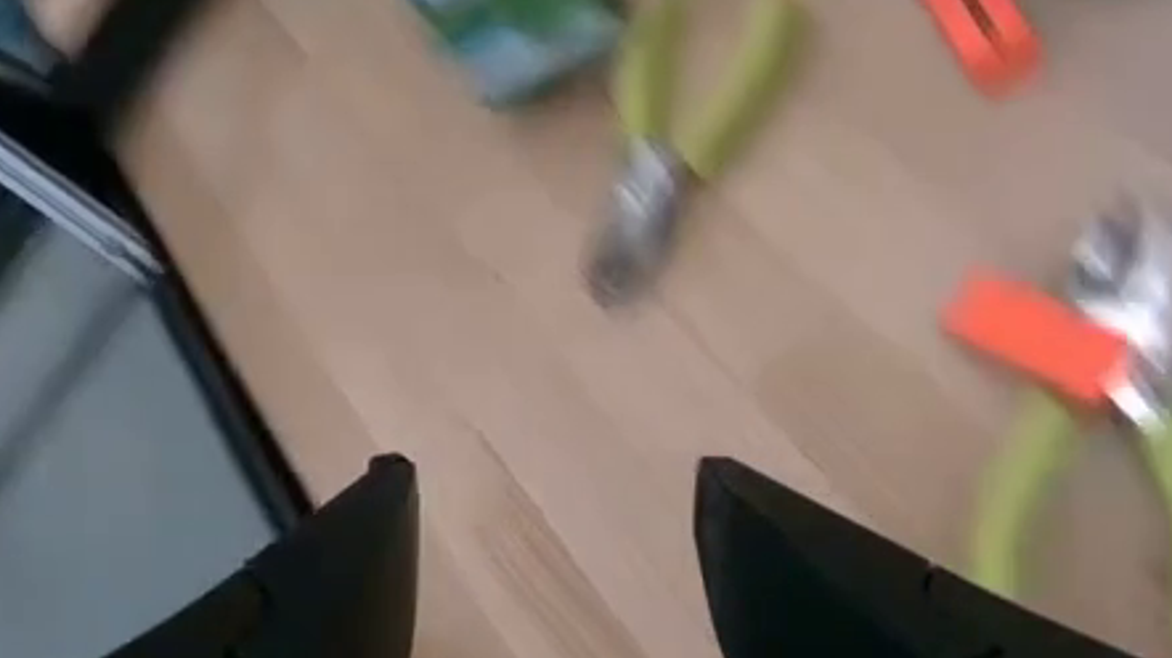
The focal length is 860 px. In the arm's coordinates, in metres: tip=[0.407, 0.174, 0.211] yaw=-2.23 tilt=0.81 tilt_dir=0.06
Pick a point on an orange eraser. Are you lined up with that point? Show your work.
Orange eraser: at (1024, 327)
Where the gripper would land if lowered straight down: (890, 519)
Offset right in the image ~ 0.045 m
Offset up in the image ~ 0.056 m
Image right, in the arm's axes = (cos(yaw), sin(yaw)) = (cos(-2.23), sin(-2.23)) = (-0.612, -0.790)
Image up, in the arm's axes = (-sin(yaw), cos(yaw)) = (0.790, -0.612)
Move = offset right * image right + offset up * image up = 0.045 * (-0.612, -0.790) + 0.056 * (0.790, -0.612) = (0.017, -0.070) m
Target = tip + move = (0.407, 0.174) + (0.017, -0.070) = (0.424, 0.104) m
Length of the move = sqrt(0.017**2 + (-0.070)**2) = 0.072 m
Lined up (within 0.02 m)? 0.072 >= 0.02, so no
